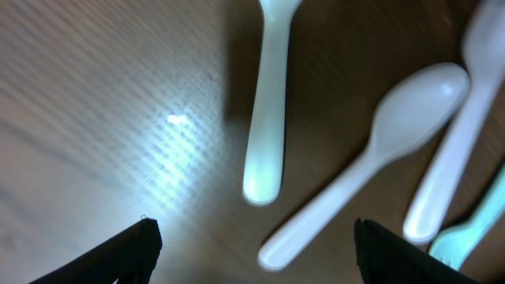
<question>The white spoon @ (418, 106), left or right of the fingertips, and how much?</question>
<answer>8.9 centimetres to the right.</answer>
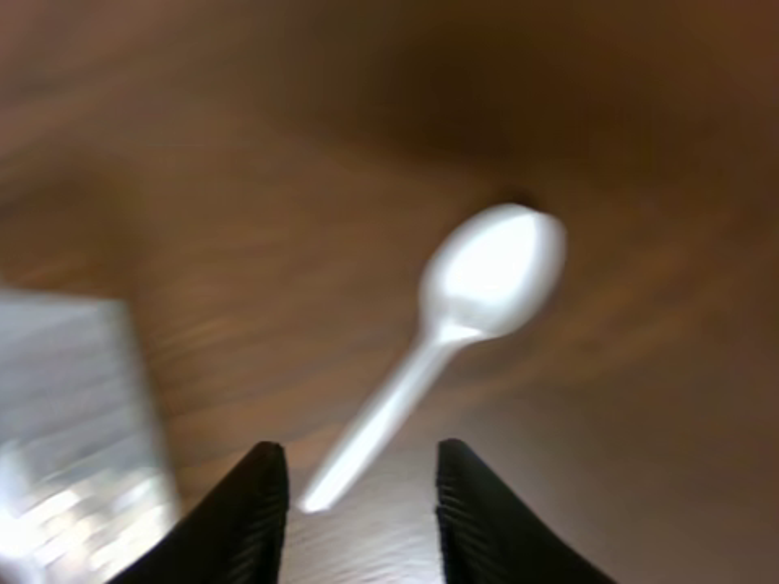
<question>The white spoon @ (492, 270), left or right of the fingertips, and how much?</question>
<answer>6.0 centimetres to the right.</answer>
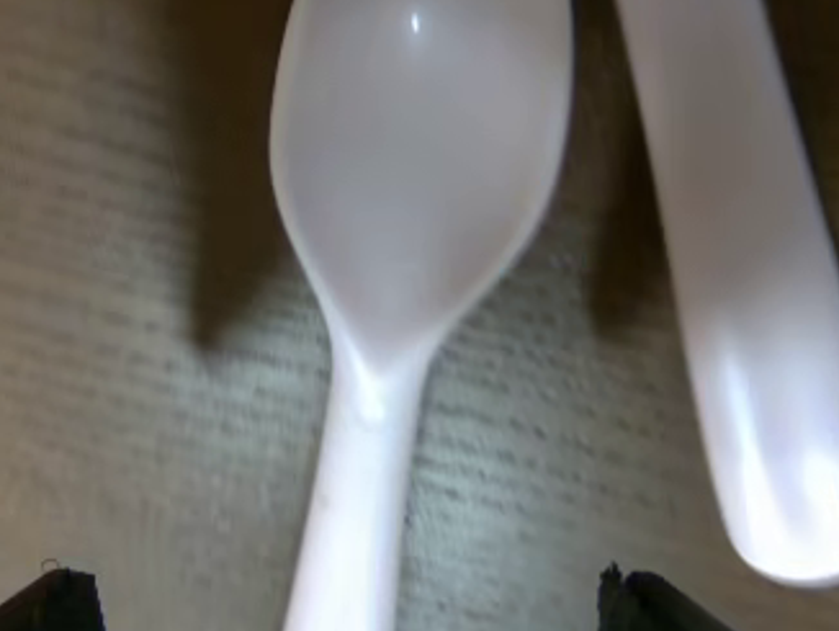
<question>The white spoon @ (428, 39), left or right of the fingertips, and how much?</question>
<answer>1.0 centimetres to the right.</answer>
